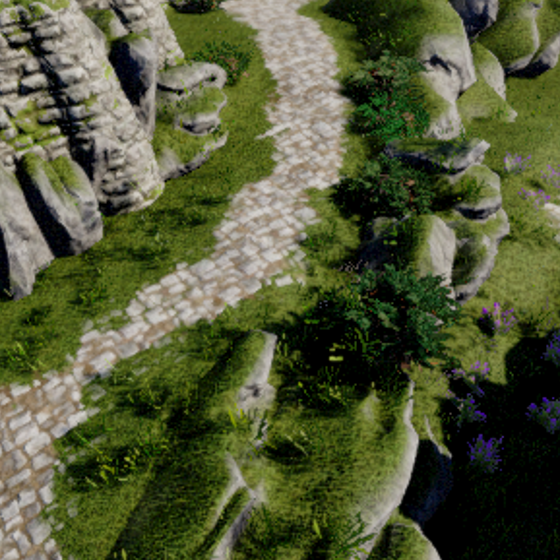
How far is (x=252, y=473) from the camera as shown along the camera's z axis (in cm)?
895

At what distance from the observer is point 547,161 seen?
61.0ft

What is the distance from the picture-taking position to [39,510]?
896 centimetres

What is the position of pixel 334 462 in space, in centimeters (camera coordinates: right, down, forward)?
(71, 253, 904)

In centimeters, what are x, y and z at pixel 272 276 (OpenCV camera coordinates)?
(-21, -12, 1260)

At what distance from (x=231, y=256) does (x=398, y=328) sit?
415cm

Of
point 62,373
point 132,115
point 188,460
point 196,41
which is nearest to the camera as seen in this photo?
point 188,460

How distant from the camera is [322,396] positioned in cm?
1031

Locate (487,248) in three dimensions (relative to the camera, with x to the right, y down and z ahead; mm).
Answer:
(4193, -693, 13280)

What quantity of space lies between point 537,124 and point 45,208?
15.3m

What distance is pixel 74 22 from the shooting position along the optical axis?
12.5m

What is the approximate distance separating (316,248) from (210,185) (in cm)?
363

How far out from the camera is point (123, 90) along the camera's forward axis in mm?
13882

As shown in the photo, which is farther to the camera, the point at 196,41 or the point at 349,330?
the point at 196,41

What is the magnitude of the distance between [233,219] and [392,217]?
3.74 meters

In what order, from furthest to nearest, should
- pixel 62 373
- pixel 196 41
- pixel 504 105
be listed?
pixel 196 41
pixel 504 105
pixel 62 373

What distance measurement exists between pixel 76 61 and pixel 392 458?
32.8 ft

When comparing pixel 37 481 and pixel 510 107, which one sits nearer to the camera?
pixel 37 481

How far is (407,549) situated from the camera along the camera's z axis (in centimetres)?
933

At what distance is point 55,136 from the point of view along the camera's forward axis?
1324cm

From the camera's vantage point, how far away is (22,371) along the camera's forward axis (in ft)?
36.0

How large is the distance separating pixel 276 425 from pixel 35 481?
12.4 ft

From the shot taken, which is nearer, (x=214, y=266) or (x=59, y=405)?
(x=59, y=405)
